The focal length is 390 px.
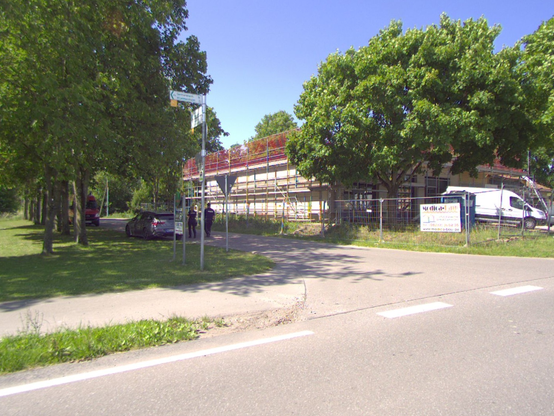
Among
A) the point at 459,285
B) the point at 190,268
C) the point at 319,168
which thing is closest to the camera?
the point at 459,285

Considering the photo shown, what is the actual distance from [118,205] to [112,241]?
5383 centimetres

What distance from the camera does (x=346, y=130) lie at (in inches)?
681

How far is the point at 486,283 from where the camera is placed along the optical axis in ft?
26.5

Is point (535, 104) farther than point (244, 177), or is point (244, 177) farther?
point (244, 177)

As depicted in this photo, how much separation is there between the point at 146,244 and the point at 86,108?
5.46m

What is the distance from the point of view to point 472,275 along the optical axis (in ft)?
29.2

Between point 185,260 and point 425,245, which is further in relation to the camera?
point 425,245

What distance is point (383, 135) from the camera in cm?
1876

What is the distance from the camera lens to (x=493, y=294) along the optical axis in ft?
22.8

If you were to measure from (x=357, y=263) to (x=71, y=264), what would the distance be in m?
7.67

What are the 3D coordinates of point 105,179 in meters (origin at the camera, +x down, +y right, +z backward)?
(-4.03, -25.04, -54.60)

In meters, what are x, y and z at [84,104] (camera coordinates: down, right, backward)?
(-2.81, -5.43, -10.50)

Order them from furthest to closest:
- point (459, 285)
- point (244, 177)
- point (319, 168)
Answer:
point (244, 177)
point (319, 168)
point (459, 285)

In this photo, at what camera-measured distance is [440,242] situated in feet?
49.2

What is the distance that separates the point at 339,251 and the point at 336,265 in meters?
3.25

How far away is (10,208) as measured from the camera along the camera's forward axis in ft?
172

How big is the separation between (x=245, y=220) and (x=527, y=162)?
42686mm

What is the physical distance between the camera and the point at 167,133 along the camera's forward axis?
1459cm

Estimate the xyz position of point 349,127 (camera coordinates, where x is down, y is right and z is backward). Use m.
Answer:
(-3.42, 3.15, -17.40)

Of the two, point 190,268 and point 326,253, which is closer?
point 190,268

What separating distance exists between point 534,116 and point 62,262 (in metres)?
20.6

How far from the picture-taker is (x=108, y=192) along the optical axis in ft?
222
